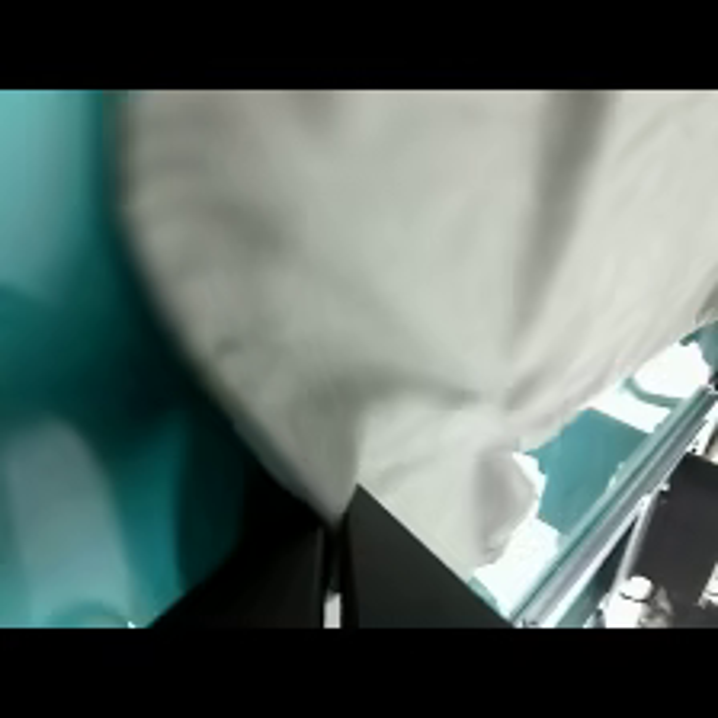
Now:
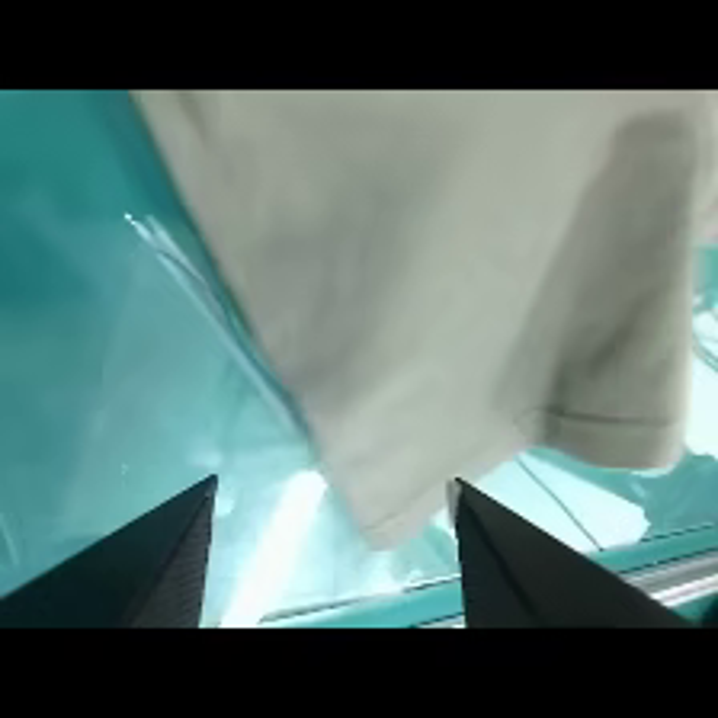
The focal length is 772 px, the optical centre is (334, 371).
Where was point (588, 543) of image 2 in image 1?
[524, 611]
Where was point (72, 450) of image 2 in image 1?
out of view
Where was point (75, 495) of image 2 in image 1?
out of view
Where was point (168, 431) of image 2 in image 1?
out of view
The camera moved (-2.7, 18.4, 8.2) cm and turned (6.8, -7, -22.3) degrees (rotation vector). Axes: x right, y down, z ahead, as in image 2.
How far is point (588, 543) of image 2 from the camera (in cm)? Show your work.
Match in image 1: (524, 611)
Lens distortion: small
Without the rotation = (524, 611) rotated by (-6.8, 7, 22.3) degrees = (503, 802)
Disparity in y = 802 - 543 = 259 px
Pixels from centre = 802 - 371 = 431 px
Depth = (focal length * move down - pixels from centre * move ahead) / disparity = (772 * 18.4 - 431 * 8.2) / 259 = (14204.8 - 3534.2) / 259 = 10670.6 / 259 = 41.2 cm
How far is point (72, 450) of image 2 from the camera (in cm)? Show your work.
Match in image 1: out of view, so can't triangulate
Depth: about 20.9 cm
